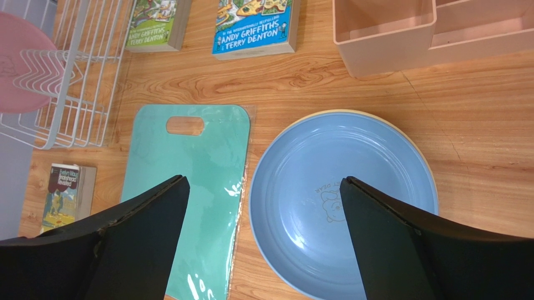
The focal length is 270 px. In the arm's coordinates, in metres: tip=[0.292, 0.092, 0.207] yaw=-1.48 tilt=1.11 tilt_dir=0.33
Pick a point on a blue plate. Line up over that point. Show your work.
Blue plate: at (340, 144)
Where the gripper would land: (332, 188)
Gap right in the picture: about 0.011 m
Gap up in the picture: about 0.050 m
Picture right, in the arm's axes = (cos(yaw), sin(yaw)) = (cos(-1.48), sin(-1.48)) = (0.091, -0.996)
Picture up, in the arm's axes = (-sin(yaw), cos(yaw)) = (0.996, 0.091)
Move = gap right * picture right + gap up * picture up = 0.011 * (0.091, -0.996) + 0.050 * (0.996, 0.091) = (0.051, -0.006) m
New position = tip + move = (0.292, 0.092) + (0.051, -0.006) = (0.343, 0.086) m
Length of the move = sqrt(0.051^2 + (-0.006)^2) = 0.051 m
Lined up to begin with (within 0.02 m)? 0.051 >= 0.02, so no
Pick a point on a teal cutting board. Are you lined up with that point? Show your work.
Teal cutting board: at (205, 156)
Where the gripper would land: (332, 188)
Gap right in the picture: about -0.196 m
Gap up in the picture: about 0.051 m
Picture right, in the arm's axes = (cos(yaw), sin(yaw)) = (cos(-1.48), sin(-1.48)) = (0.091, -0.996)
Picture up, in the arm's axes = (-sin(yaw), cos(yaw)) = (0.996, 0.091)
Move = gap right * picture right + gap up * picture up = -0.196 * (0.091, -0.996) + 0.051 * (0.996, 0.091) = (0.033, 0.200) m
New position = tip + move = (0.292, 0.092) + (0.033, 0.200) = (0.325, 0.292) m
Length of the move = sqrt(0.033^2 + 0.200^2) = 0.203 m
Lined up (within 0.02 m)? 0.203 >= 0.02, so no
